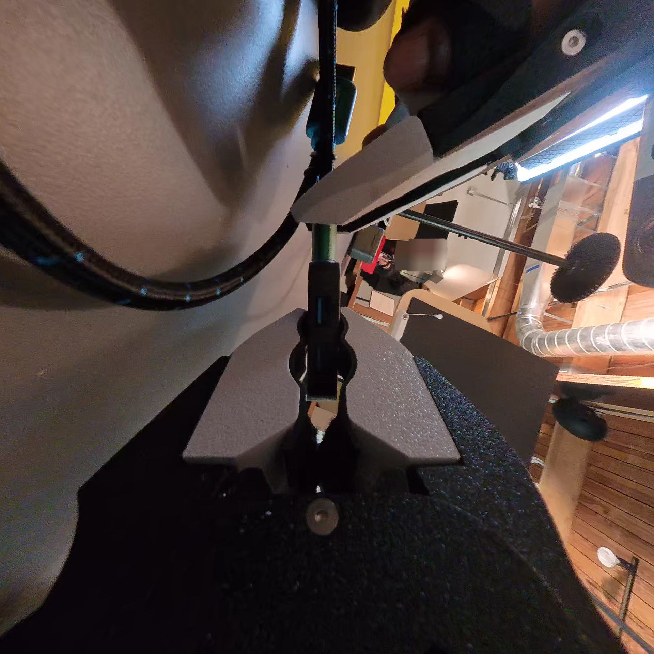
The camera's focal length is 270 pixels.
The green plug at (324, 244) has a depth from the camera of 11.9 cm.
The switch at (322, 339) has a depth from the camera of 11.3 cm.
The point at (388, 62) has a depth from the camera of 8.8 cm.
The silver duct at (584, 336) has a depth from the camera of 228.1 cm.
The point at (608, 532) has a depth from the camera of 233.2 cm.
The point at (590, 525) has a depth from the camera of 249.0 cm.
